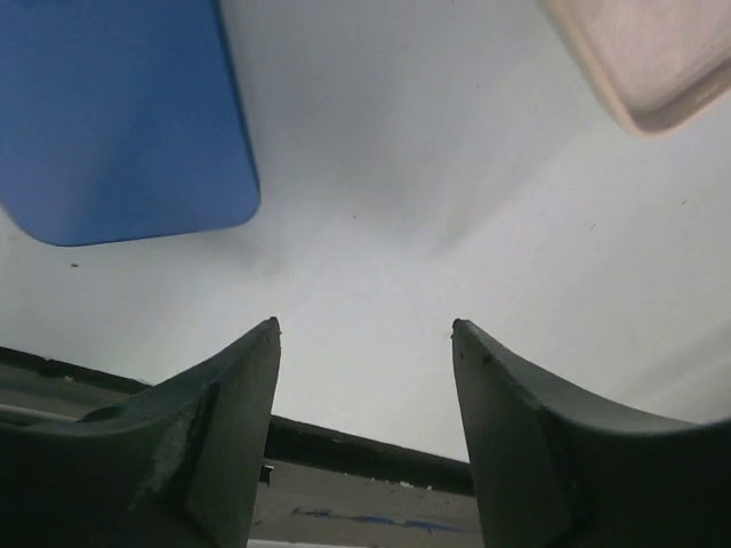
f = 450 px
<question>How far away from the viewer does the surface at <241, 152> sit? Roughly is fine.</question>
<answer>About 5 inches.</answer>
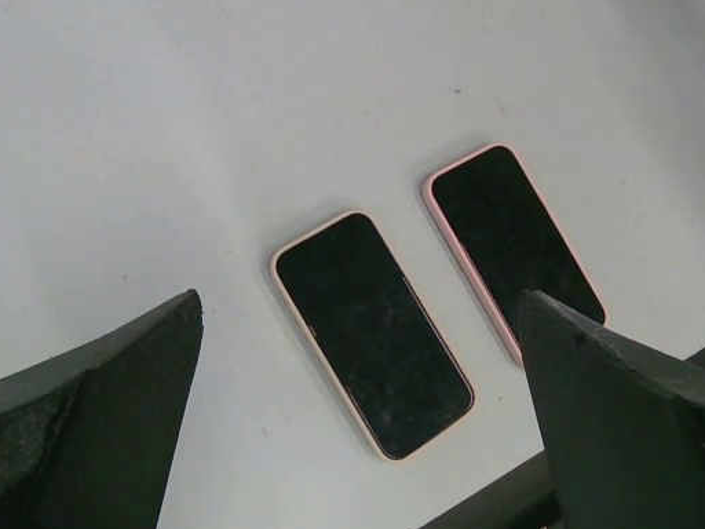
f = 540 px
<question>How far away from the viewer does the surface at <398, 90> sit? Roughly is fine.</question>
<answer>About 15 inches.</answer>
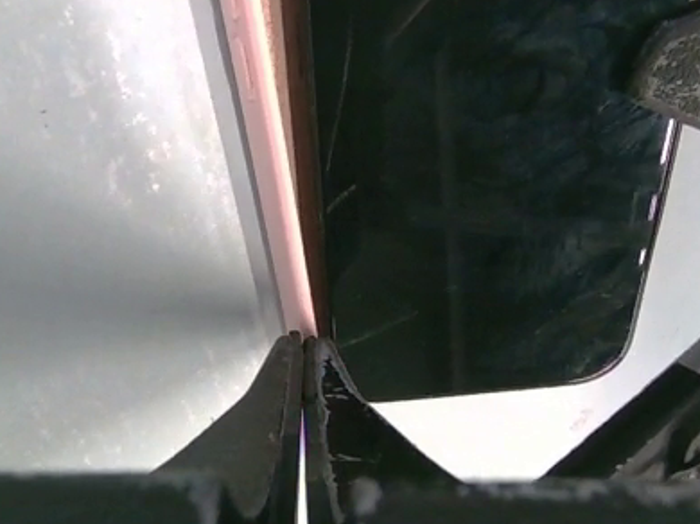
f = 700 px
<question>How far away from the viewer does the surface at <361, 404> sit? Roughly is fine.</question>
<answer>About 4 inches.</answer>
